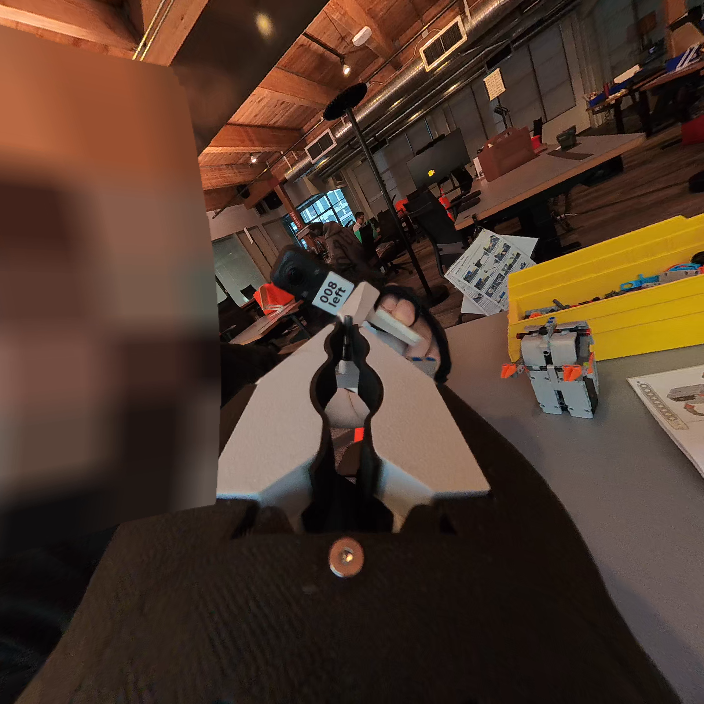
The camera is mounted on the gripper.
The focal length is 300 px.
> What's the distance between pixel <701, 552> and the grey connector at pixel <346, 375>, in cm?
~31 cm
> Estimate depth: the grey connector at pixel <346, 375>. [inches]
~6 in
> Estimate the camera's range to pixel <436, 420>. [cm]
~8 cm
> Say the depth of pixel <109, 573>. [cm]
~5 cm
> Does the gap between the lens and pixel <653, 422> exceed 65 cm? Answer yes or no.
no
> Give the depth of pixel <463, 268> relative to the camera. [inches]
~60 in
